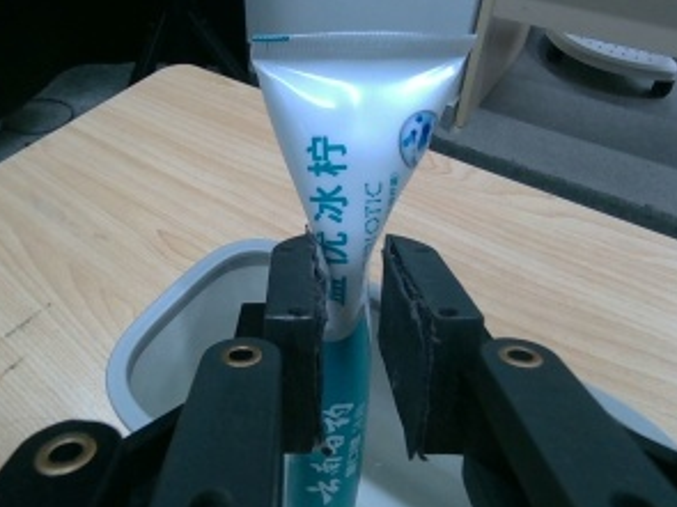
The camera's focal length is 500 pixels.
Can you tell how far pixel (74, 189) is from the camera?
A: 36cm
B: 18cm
A
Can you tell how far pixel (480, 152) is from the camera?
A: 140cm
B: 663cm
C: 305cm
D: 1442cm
A
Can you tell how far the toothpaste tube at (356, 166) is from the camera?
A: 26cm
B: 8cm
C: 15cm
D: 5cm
B
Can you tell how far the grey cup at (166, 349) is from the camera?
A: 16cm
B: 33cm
A
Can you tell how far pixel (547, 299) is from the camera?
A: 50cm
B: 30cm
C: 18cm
B
